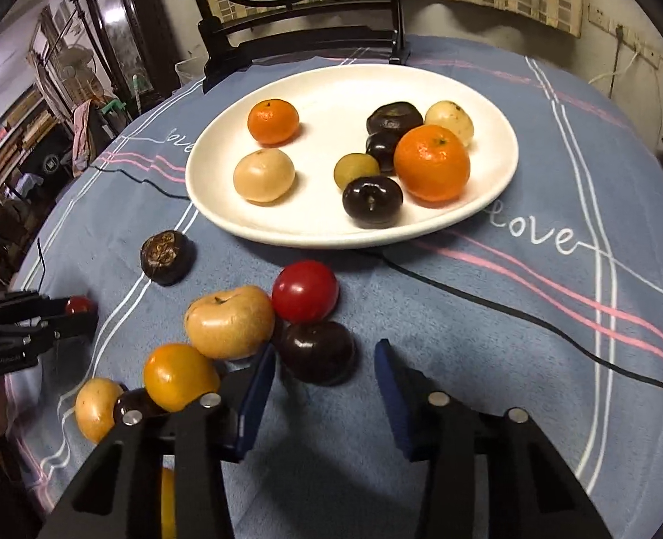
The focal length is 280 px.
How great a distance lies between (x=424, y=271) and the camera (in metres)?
0.14

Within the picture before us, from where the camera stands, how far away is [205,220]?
199 mm

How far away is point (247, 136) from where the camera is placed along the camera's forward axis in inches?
9.19

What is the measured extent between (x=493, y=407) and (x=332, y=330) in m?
0.08

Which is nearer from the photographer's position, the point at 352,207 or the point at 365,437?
the point at 365,437

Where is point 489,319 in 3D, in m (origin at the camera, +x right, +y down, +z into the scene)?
(0.079, 0.024, 0.120)

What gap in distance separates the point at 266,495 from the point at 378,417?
6.5 cm

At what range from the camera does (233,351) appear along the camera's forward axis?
4.53 inches

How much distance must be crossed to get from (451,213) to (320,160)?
0.12 m

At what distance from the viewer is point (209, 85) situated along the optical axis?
39.1 cm

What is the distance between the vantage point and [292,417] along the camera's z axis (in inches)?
4.49

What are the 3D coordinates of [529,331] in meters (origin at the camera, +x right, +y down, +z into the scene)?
(0.099, 0.030, 0.110)

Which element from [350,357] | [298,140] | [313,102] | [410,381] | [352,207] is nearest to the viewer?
[410,381]

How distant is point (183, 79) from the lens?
85.0cm

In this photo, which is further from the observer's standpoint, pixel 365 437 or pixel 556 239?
pixel 556 239

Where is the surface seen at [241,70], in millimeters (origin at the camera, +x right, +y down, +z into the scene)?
(-170, -384, 410)

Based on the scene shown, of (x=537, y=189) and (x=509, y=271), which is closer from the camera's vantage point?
(x=509, y=271)

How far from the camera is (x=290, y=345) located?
113 millimetres

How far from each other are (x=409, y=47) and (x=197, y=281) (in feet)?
1.57

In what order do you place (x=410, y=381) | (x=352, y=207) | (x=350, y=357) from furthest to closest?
(x=352, y=207), (x=350, y=357), (x=410, y=381)

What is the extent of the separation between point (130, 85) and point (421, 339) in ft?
6.48

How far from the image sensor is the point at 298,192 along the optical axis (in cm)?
18.4

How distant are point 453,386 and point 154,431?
0.391 feet
